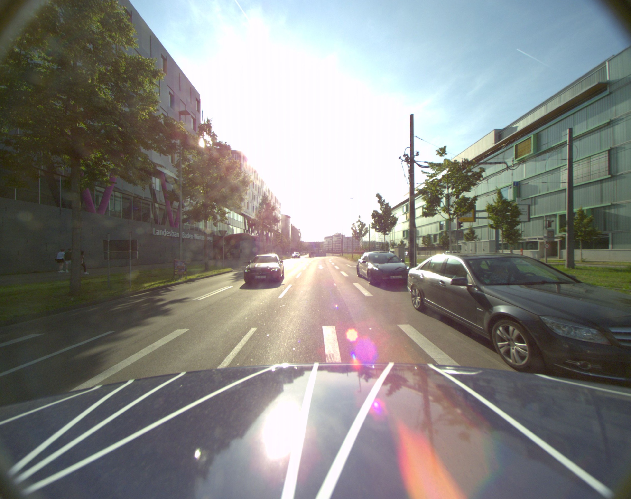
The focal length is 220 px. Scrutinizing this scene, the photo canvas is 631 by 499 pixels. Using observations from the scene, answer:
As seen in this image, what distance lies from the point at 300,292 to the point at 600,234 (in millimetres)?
38855

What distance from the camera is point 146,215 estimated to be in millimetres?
27441

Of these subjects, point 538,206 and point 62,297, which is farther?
point 538,206

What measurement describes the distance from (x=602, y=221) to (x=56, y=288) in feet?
179

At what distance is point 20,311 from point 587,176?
54269mm

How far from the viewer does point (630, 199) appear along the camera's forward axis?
88.1 feet

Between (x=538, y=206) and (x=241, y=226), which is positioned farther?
(x=241, y=226)

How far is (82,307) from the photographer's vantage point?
716cm

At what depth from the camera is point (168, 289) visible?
35.5 ft

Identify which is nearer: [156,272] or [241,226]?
[156,272]

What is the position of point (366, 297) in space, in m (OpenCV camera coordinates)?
(1.77, 1.59, 7.78)

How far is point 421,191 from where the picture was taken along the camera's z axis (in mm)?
11256

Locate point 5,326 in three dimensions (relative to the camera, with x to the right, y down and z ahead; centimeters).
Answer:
(-747, 179, 532)

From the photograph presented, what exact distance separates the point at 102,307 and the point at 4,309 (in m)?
2.54

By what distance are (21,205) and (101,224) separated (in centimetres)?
538

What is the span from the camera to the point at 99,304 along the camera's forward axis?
7513mm

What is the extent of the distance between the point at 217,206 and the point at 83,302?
12.6m

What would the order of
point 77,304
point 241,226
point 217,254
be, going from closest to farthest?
point 77,304 → point 217,254 → point 241,226

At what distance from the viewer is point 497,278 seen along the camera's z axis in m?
4.39

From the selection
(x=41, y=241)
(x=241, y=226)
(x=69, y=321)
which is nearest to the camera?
(x=69, y=321)

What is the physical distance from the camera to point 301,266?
78.5 ft

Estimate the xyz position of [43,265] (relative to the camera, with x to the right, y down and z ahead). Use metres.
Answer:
(-19.66, 0.95, 15.93)

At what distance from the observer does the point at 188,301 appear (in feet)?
26.3
